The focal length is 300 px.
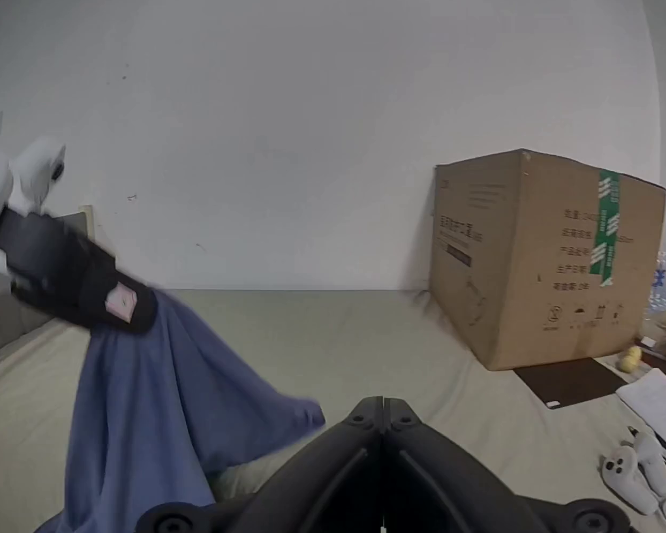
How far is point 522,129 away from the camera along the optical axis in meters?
1.014

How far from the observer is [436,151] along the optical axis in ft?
3.506

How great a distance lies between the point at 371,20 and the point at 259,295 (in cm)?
115.5

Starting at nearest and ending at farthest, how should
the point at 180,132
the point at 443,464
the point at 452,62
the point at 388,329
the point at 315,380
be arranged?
the point at 443,464 < the point at 315,380 < the point at 388,329 < the point at 452,62 < the point at 180,132

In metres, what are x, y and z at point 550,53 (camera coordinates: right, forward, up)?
(0.921, 0.895, 0.978)

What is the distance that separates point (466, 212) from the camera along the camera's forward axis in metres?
0.796

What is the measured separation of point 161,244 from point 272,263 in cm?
50.5

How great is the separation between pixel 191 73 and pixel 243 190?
56.2cm

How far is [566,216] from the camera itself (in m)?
0.510

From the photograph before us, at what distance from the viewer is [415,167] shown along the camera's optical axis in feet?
3.577

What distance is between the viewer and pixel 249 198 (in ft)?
3.731

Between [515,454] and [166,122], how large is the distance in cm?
149.7

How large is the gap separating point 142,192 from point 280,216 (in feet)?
2.076

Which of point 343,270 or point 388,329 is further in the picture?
point 343,270

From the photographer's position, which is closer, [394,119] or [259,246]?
[394,119]

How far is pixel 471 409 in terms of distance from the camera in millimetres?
486

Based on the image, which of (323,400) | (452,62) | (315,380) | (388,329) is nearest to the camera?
(323,400)

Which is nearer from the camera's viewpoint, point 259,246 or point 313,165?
point 313,165

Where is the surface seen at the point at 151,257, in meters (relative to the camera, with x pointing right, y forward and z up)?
(-0.799, 1.200, 0.044)

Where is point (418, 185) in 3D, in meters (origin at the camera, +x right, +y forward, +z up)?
(0.323, 1.109, 0.312)

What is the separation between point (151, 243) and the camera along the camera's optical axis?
118.6cm

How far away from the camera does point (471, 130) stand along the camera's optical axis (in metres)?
1.035

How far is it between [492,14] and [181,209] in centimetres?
153.7
